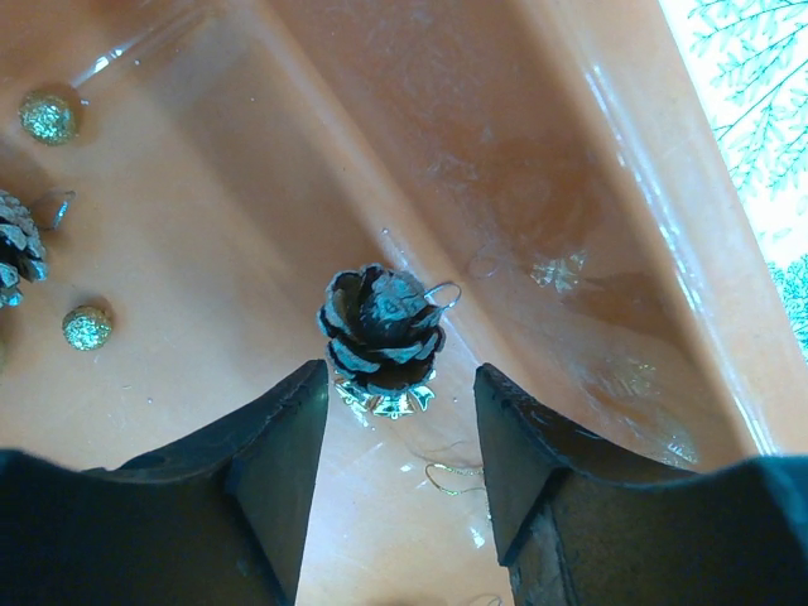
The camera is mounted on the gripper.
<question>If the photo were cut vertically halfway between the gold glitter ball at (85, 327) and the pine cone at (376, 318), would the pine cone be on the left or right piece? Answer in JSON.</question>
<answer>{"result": "right"}</answer>
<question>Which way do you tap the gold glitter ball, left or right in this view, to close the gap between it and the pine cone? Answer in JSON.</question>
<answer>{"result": "right"}</answer>
